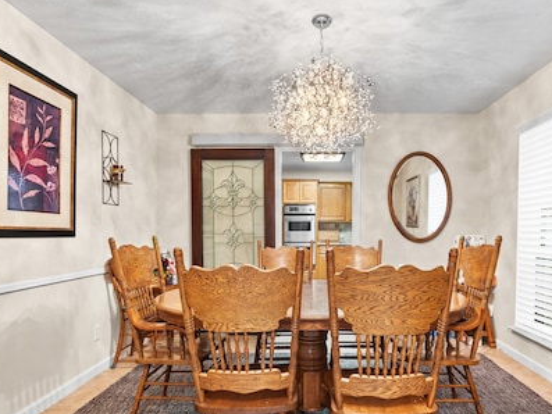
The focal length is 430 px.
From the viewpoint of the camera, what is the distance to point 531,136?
11.2 ft

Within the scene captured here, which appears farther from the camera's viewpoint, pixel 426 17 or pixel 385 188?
pixel 385 188

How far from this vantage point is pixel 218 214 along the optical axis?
4.81 m

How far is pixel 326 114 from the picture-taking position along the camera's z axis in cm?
270

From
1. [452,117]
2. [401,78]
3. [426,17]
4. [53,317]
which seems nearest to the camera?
[426,17]

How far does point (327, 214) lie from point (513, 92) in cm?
425

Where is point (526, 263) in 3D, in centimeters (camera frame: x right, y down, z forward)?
(214, 48, 344)

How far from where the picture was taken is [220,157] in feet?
15.5

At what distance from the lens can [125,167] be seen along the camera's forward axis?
4009mm

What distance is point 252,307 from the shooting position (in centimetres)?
161

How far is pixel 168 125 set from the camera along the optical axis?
15.5ft

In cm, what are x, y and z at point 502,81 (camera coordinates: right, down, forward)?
(192, -106, 348)

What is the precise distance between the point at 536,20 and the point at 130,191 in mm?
3453

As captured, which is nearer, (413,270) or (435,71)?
(413,270)

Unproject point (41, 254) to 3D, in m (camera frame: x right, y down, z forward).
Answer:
(-1.46, 0.31, 2.80)

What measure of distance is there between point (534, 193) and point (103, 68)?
3.60 m

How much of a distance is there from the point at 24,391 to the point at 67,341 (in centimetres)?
47

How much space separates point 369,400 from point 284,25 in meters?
2.15

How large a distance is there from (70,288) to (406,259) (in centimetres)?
319

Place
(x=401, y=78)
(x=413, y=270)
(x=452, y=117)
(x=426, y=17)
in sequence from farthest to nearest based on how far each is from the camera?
1. (x=452, y=117)
2. (x=401, y=78)
3. (x=426, y=17)
4. (x=413, y=270)

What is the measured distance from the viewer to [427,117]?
447 centimetres

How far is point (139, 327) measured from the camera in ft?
8.02

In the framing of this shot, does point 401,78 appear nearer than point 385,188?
Yes
